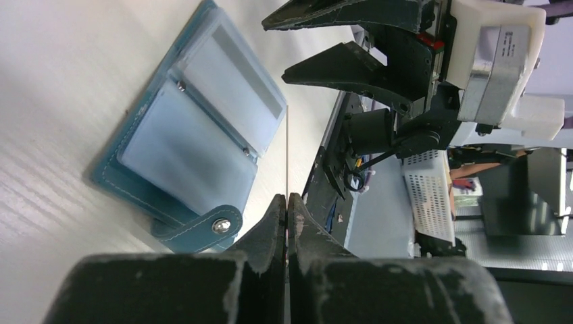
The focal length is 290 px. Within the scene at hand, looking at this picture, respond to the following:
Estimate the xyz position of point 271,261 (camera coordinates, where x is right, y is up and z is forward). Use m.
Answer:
(-0.005, -0.023, 0.068)

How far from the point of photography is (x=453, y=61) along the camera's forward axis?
197 millimetres

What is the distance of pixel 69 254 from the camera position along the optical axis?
12.5 centimetres

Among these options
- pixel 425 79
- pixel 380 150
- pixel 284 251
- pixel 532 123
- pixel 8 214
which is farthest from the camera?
pixel 380 150

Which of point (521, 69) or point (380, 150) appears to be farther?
point (380, 150)

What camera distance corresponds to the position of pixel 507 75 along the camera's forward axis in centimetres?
14.1

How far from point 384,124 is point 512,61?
246 mm

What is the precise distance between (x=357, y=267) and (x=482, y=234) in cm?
388.6

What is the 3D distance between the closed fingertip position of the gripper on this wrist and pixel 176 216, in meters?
0.067

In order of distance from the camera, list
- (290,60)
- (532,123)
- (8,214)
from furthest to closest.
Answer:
(290,60) → (532,123) → (8,214)

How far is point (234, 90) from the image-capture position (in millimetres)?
207

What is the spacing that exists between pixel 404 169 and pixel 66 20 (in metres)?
0.775

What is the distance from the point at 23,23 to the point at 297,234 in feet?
0.466

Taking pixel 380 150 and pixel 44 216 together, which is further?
pixel 380 150

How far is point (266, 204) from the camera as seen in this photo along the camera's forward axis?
253mm

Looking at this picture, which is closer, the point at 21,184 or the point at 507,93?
the point at 21,184

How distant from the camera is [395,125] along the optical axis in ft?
1.207

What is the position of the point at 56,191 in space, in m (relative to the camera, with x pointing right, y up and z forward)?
(-0.100, -0.012, 0.124)

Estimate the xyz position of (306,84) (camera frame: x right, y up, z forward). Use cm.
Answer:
(1.4, 7.1, 26.3)

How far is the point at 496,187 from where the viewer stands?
310.0 centimetres

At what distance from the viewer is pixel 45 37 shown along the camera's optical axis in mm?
127

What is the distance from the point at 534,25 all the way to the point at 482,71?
0.122 feet

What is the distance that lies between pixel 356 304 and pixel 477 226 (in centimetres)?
386.5

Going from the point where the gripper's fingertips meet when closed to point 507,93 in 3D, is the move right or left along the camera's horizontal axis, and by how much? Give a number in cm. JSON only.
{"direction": "right", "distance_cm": 11.2}

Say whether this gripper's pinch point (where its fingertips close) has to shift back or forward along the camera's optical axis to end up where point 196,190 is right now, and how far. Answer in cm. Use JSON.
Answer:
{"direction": "forward", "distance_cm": 2.7}

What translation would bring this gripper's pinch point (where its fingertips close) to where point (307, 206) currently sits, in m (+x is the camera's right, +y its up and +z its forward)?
(0.020, -0.029, 0.167)

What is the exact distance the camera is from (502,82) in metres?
0.144
